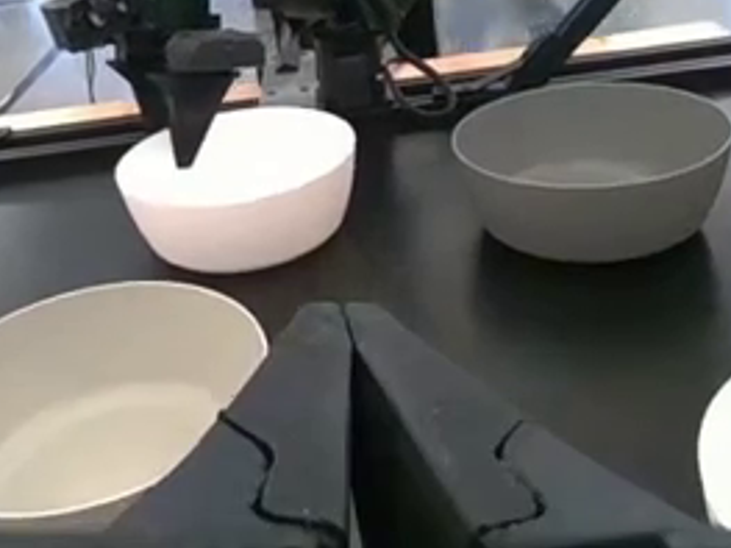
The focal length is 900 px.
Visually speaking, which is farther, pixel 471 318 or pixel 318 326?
pixel 471 318

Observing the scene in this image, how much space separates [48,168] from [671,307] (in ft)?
1.74

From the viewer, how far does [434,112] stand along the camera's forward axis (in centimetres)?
75.5

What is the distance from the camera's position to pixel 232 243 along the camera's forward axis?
54.8 cm

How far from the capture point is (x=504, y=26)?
1139 millimetres

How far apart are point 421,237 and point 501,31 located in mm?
626

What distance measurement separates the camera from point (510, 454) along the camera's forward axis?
7.1cm

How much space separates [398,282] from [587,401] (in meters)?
0.15

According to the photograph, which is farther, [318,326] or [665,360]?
[665,360]

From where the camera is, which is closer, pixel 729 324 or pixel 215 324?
pixel 215 324

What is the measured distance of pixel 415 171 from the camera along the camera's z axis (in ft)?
2.24

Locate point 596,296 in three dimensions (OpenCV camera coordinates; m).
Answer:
(0.125, 0.011, 0.514)

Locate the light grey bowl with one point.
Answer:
[590, 168]

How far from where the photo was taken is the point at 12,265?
2.047 ft

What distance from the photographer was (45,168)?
771 mm

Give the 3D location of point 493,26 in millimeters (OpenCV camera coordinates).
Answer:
(160, -314, 1141)

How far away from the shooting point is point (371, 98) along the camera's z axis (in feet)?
2.50

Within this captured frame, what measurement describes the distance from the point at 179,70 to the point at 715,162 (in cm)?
30.9
